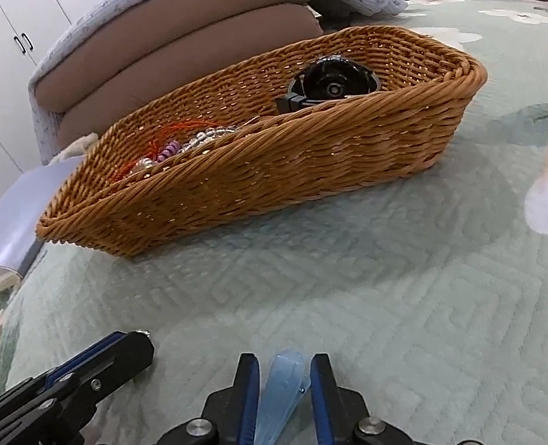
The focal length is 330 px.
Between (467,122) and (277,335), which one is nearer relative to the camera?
(277,335)

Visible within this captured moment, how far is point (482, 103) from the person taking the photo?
220mm

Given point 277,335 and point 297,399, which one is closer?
point 297,399

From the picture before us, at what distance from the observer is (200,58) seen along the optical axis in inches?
22.06

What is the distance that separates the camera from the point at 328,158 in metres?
0.164

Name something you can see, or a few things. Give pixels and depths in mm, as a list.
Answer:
- green quilted bedspread [474, 331]: 104 mm
- wicker basket [286, 164]: 166 mm
- pale blue hair clip [272, 409]: 107 mm

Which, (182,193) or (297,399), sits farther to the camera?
(182,193)

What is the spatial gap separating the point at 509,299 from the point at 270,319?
4.14 inches

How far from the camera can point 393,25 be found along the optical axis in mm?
532

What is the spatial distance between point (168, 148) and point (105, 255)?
10.1cm

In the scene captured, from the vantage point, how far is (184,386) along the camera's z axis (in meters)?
0.133

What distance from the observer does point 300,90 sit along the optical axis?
21.6cm

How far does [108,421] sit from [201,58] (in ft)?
1.952

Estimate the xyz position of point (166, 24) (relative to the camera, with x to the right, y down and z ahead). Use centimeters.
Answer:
(-20.1, -38.5, 52.6)

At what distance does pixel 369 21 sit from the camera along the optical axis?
2.014 feet

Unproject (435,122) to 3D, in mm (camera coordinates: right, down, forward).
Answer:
(78, -53, 145)

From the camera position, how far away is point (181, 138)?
31.5 cm

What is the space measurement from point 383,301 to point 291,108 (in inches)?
4.90
